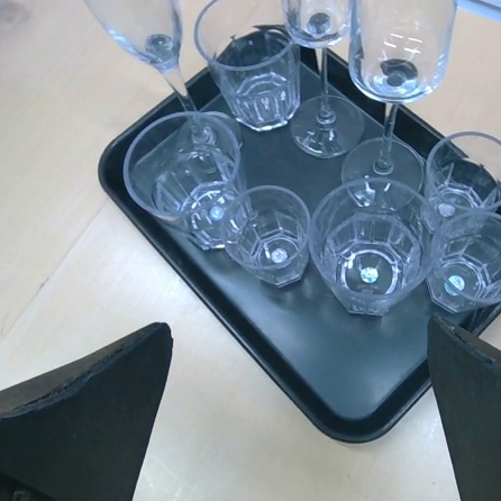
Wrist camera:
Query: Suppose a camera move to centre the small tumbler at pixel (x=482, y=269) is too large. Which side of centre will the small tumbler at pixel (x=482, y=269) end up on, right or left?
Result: left
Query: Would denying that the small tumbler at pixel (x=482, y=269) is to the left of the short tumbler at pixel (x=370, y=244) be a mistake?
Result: no
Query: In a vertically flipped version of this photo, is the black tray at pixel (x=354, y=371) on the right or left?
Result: right
